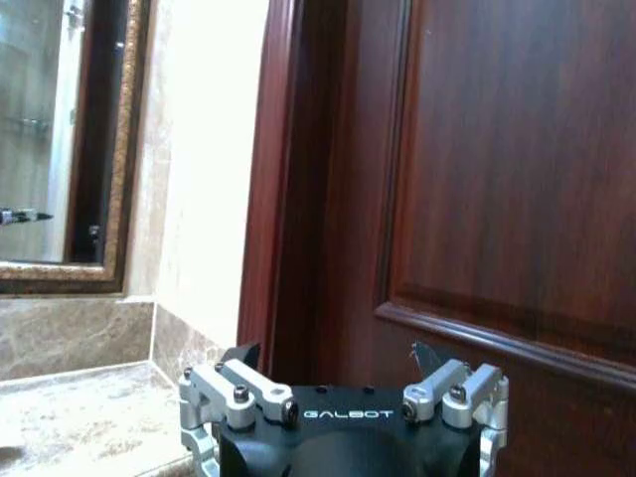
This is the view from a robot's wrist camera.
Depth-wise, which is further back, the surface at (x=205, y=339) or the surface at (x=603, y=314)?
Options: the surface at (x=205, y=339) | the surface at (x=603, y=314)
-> the surface at (x=205, y=339)
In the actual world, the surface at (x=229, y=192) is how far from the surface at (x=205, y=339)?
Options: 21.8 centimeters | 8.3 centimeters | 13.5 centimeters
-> 21.8 centimeters
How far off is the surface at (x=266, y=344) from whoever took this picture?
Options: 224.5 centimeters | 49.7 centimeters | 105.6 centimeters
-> 49.7 centimeters
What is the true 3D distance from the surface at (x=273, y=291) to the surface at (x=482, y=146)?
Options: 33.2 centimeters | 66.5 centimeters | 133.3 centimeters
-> 33.2 centimeters
